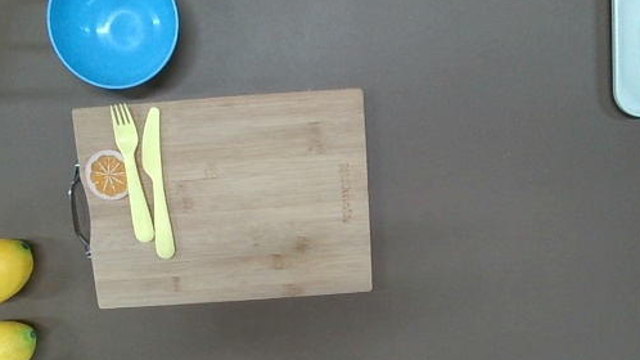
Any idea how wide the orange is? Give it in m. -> About 0.045 meters across.
